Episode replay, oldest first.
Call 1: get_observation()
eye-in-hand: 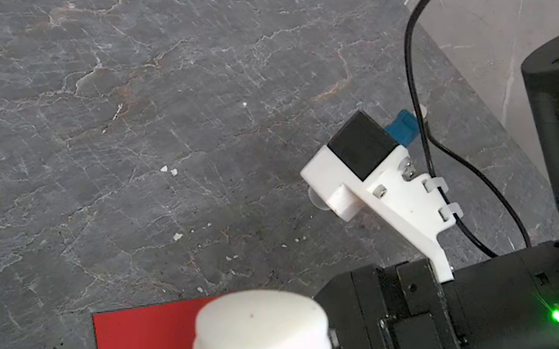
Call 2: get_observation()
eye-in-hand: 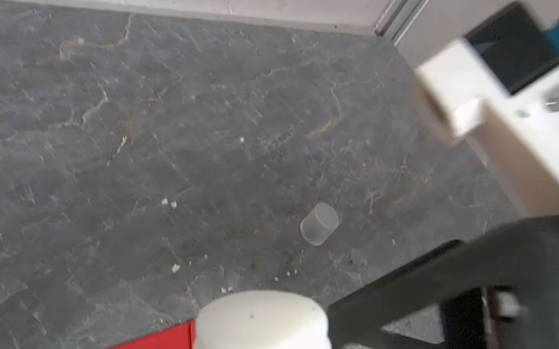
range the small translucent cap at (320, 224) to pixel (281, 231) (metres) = 0.03
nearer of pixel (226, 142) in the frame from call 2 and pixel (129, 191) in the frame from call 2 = pixel (129, 191) in the frame from call 2
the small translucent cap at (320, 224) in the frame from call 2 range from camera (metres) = 0.37
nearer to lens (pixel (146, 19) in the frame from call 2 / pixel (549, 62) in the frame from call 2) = pixel (549, 62) in the frame from call 2
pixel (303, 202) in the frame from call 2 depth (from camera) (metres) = 0.41
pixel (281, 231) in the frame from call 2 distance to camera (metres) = 0.37
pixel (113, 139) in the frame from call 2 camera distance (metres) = 0.35
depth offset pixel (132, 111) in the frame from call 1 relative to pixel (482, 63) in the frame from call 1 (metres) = -0.32
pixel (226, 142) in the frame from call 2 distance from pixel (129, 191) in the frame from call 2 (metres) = 0.11
